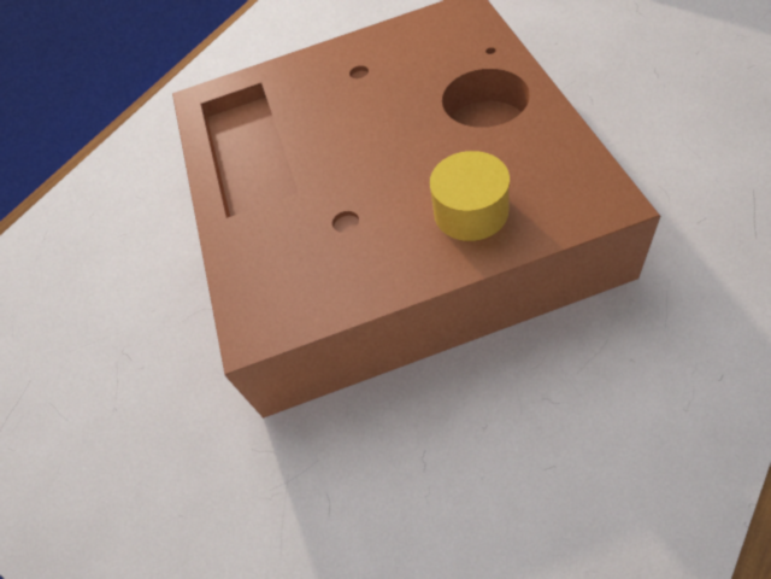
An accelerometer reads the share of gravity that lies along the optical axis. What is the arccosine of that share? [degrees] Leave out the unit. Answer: 34
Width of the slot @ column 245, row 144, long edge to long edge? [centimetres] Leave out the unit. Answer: 3
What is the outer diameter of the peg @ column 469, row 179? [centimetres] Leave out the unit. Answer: 3
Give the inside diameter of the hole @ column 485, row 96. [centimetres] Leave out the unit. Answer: 4
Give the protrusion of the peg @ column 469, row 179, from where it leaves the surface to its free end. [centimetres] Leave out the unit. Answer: 2
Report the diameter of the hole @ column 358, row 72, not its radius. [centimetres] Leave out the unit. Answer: 1
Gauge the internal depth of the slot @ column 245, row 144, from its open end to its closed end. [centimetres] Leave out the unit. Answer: 1
